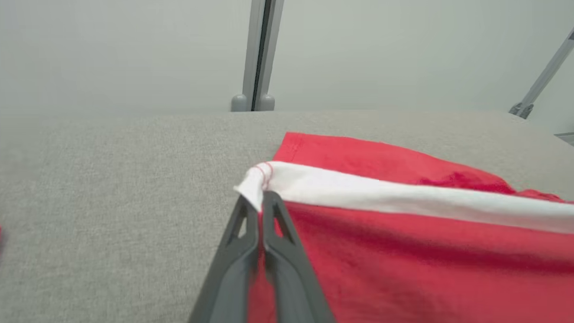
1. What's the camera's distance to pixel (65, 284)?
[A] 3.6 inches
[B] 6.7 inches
[B] 6.7 inches
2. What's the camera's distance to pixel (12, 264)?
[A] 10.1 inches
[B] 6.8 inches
[B] 6.8 inches
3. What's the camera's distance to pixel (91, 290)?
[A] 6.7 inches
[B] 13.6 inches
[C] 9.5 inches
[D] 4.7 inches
[A] 6.7 inches
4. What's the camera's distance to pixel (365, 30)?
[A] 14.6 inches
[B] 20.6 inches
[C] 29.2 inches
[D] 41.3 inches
[C] 29.2 inches
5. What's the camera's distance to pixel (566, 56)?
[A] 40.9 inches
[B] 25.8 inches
[A] 40.9 inches
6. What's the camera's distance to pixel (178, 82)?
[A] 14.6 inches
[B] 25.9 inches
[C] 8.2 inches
[B] 25.9 inches
